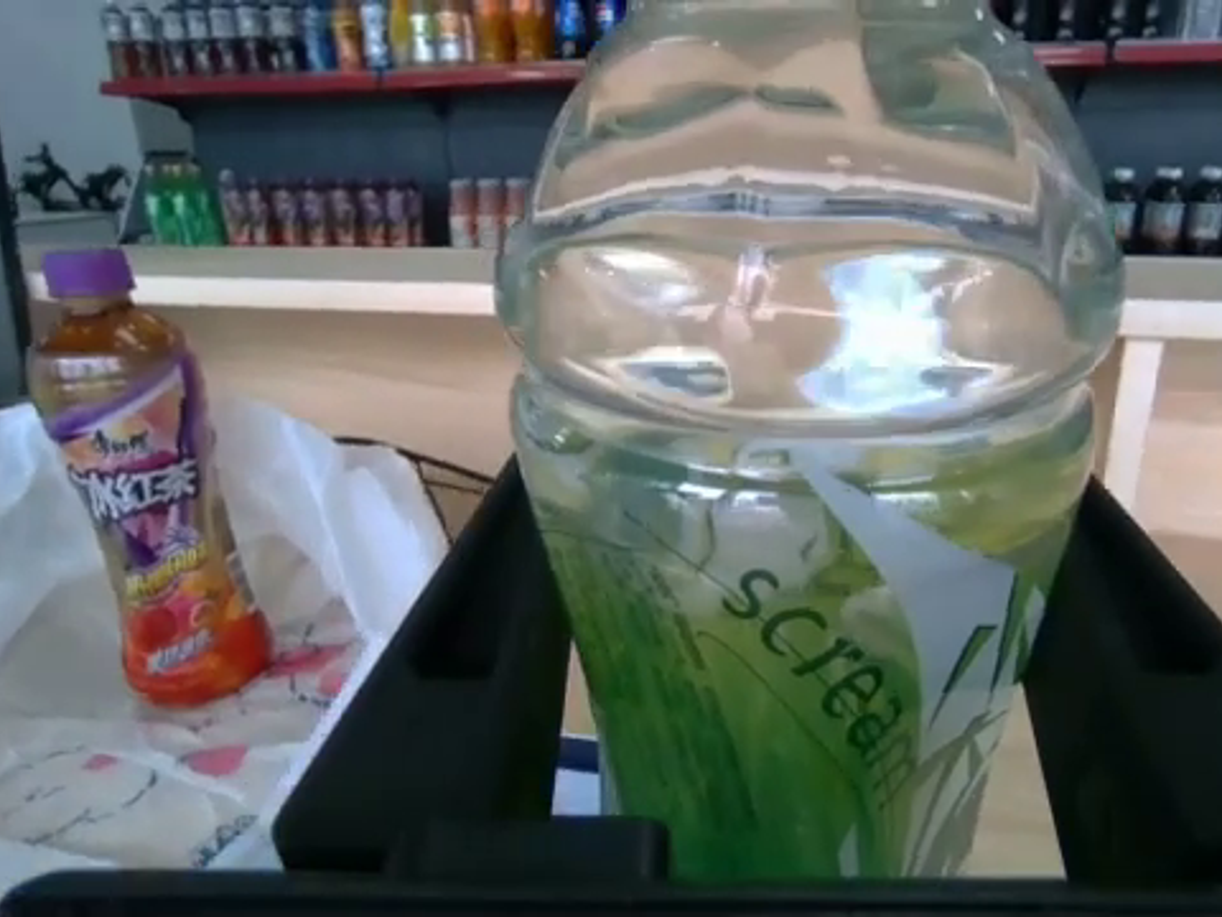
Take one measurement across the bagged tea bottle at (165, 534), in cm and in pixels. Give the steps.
Actual span ≈ 21.8 cm
Edge pixels: (71, 252), (220, 699)
Span in the image = sqrt((220 - 71)^2 + (699 - 252)^2) = 471 px
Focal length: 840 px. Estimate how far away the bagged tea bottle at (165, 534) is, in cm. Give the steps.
Depth = focal length * actual span / span in the image = 840 * 21.8 / 471 = 38.9 cm
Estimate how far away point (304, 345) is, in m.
0.656
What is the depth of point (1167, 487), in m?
0.523
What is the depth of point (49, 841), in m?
0.334
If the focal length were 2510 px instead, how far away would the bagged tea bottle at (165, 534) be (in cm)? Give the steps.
Depth = focal length * actual span / span in the image = 2510 * 21.8 / 471 = 116.2 cm
